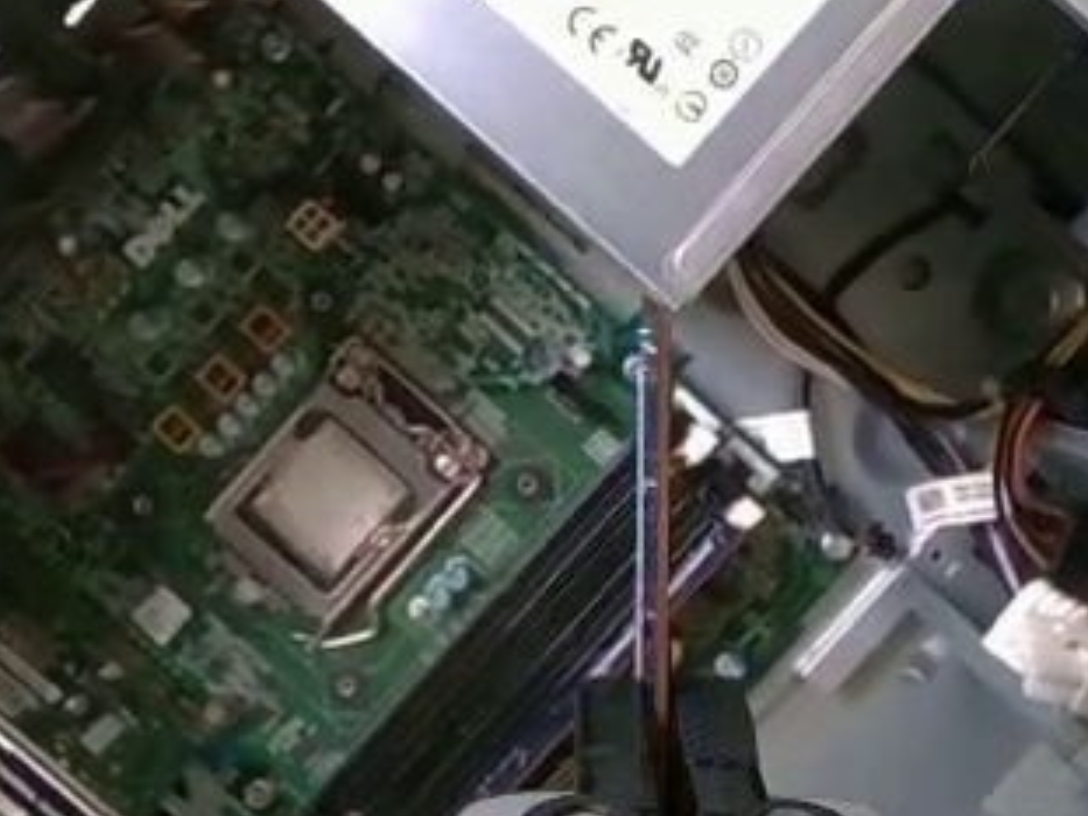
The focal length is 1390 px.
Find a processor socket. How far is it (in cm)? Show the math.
Location: (372, 467)
Opposite edges: (273, 586), (428, 396)
Span in pixels = sqrt((428 - 273)^2 + (586 - 396)^2) = 245 px
Physical span ≈ 6.7 cm
Distance from the camera = focal length * physical span / span in pixels = 1390 * 6.7 / 245 = 38.0 cm
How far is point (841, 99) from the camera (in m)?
0.232
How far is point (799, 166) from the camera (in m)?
0.233
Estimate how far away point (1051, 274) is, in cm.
38.5
